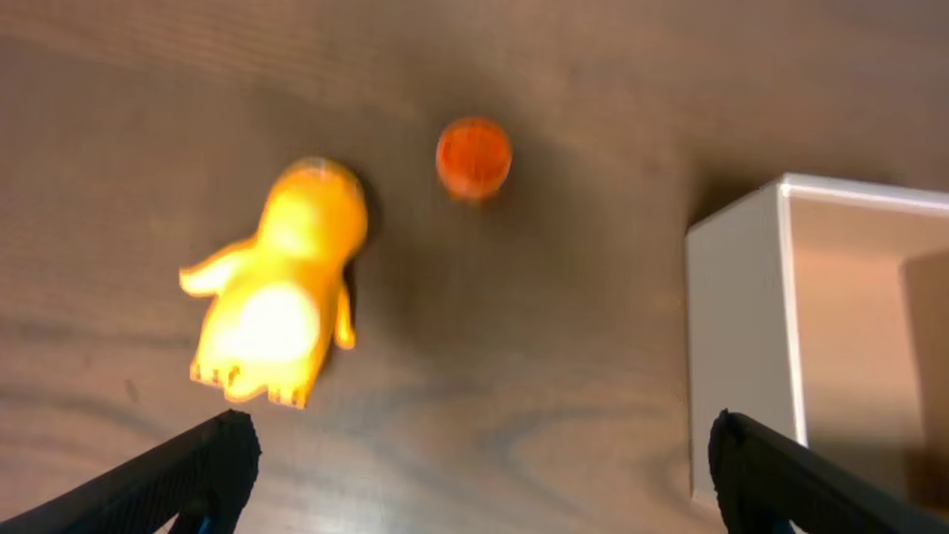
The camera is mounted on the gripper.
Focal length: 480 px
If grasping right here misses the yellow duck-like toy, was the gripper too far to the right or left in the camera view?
right
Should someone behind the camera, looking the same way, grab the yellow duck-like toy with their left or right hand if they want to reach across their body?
right
